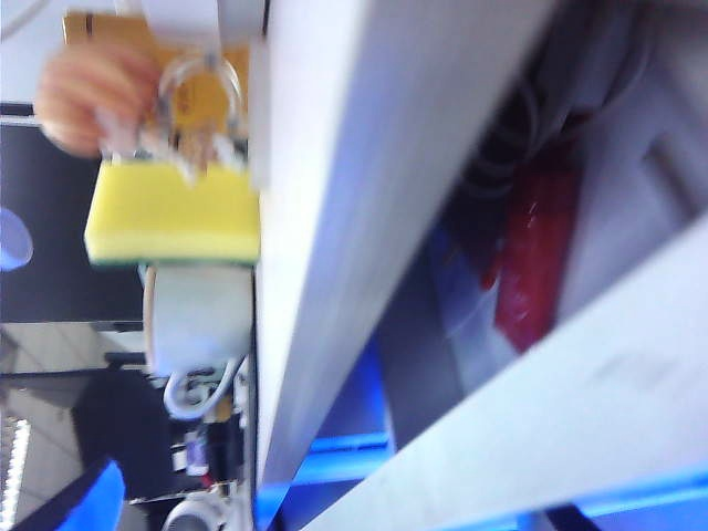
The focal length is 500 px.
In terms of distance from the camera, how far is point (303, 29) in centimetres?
11.1

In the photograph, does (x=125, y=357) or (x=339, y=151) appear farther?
(x=125, y=357)

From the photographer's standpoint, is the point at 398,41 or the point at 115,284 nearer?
the point at 398,41

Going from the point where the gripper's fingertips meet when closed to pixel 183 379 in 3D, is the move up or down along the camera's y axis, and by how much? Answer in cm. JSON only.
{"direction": "down", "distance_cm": 6.0}

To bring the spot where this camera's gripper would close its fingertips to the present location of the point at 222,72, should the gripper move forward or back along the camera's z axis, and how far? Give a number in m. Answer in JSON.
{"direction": "forward", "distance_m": 0.128}

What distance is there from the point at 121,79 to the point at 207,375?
0.952 feet

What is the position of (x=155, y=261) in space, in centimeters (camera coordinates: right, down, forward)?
(-13.0, -0.1, 31.9)

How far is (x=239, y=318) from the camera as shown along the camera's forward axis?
40.9 centimetres

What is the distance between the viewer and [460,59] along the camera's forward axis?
67 millimetres

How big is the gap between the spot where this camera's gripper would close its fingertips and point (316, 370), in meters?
0.069

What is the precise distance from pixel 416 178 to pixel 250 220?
24.5 centimetres

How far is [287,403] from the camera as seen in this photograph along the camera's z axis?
0.197 metres

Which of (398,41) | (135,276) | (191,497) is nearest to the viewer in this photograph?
(398,41)

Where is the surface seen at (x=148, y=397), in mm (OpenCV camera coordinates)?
(-594, 376, 1420)

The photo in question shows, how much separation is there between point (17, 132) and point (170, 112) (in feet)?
1.661

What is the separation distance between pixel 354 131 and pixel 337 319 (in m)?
0.065

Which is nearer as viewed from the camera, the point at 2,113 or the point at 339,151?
the point at 339,151

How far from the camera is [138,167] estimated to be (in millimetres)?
325

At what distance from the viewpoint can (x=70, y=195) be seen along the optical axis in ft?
2.283

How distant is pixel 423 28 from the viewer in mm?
63

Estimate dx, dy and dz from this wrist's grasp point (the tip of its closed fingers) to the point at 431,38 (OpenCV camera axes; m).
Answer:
(0.018, -0.066, -0.032)

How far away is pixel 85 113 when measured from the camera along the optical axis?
0.208 m

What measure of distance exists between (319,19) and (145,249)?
25.3cm

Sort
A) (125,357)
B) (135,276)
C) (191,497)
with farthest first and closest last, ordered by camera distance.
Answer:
(191,497)
(125,357)
(135,276)

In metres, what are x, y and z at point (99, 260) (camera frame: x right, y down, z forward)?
(-0.158, -0.002, 0.306)

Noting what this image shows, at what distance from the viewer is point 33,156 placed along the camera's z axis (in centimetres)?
63.3

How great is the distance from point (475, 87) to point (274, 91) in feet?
0.449
